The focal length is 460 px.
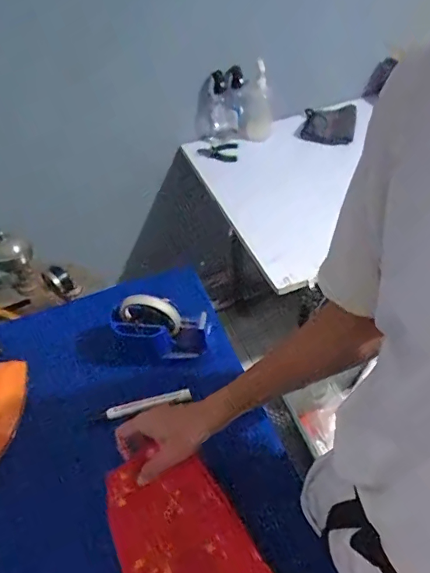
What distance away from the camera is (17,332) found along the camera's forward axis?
776mm

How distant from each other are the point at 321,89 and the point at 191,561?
3.952 feet

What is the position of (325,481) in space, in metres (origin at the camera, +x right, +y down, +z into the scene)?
(0.123, 0.217, 0.511)

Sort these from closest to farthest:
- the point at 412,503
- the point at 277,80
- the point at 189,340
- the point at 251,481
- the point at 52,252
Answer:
1. the point at 412,503
2. the point at 251,481
3. the point at 189,340
4. the point at 52,252
5. the point at 277,80

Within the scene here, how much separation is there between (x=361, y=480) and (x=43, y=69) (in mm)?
439

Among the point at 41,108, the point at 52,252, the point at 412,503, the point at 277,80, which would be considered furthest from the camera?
the point at 277,80

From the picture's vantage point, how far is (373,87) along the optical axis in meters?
1.35

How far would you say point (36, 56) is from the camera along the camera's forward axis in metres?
0.37

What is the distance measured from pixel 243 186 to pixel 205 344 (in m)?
0.61

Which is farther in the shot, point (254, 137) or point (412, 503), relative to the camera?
point (254, 137)

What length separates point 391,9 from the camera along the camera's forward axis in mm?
1277

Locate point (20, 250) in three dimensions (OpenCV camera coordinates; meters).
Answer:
(-0.425, -0.079, 1.001)

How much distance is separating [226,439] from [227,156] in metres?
0.82

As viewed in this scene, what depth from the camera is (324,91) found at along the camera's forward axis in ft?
4.28

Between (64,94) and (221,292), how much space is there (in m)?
0.80

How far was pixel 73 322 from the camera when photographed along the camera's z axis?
834 mm

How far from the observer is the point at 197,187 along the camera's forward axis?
118.1 centimetres

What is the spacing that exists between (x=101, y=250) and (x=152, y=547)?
2.621 feet

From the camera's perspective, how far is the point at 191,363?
28.87 inches

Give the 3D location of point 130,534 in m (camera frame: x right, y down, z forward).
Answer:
(-0.096, 0.285, 0.526)

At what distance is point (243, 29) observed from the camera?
1.06m

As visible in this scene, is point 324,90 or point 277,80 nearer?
point 277,80

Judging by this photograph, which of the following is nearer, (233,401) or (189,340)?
(233,401)
